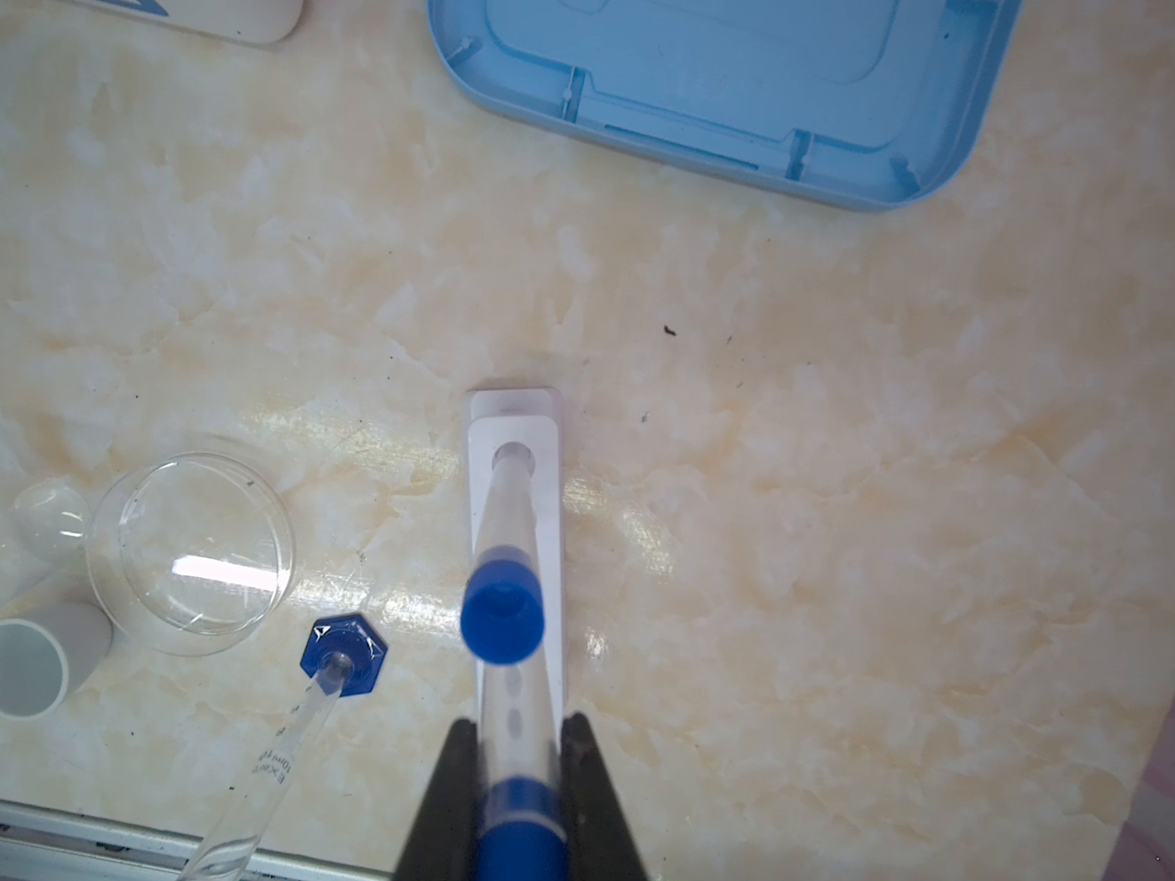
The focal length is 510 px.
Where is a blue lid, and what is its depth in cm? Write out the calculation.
Position in the image: (819, 99)
Edges: (483, 105), (986, 105)
Span in the image = 986 - 483 = 503 px
Actual span ~ 21.8 cm
Distance from the camera = focal length * actual span / span in the image = 510 * 21.8 / 503 = 22.1 cm
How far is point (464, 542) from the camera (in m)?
0.259
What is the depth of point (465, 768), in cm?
7.9
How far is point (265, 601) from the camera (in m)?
0.261
